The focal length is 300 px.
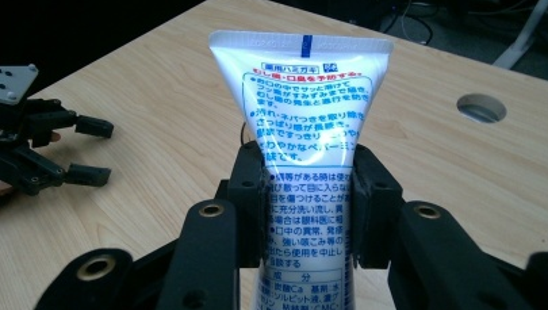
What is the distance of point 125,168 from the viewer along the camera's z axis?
34.7cm

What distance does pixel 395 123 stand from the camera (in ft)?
1.09

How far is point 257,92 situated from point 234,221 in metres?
0.04

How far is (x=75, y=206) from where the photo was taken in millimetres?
322

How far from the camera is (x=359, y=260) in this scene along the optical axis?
0.272ft

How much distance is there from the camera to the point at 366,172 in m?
0.08

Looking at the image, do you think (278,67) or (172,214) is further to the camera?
(172,214)

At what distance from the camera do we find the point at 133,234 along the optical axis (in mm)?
291

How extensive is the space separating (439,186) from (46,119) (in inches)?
16.35

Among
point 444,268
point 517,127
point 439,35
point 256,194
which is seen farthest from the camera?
point 439,35

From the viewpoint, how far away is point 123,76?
0.47 meters

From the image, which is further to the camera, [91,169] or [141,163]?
[141,163]

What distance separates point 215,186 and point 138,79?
0.859 ft

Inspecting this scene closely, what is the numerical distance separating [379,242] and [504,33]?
193.2 centimetres

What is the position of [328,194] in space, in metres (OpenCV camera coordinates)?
(0.016, 0.012, 0.086)

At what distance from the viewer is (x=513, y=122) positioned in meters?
0.31

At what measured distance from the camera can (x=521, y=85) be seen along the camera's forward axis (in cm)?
34.3

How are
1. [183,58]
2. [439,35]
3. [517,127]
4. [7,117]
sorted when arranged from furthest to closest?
1. [439,35]
2. [183,58]
3. [517,127]
4. [7,117]

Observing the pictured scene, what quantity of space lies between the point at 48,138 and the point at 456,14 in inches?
73.91

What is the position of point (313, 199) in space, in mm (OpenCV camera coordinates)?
(12, 13, 86)

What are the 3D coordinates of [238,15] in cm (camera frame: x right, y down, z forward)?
(-6.6, -26.3, 55.3)

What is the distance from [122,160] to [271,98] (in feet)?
1.05

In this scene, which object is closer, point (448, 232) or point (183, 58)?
point (448, 232)
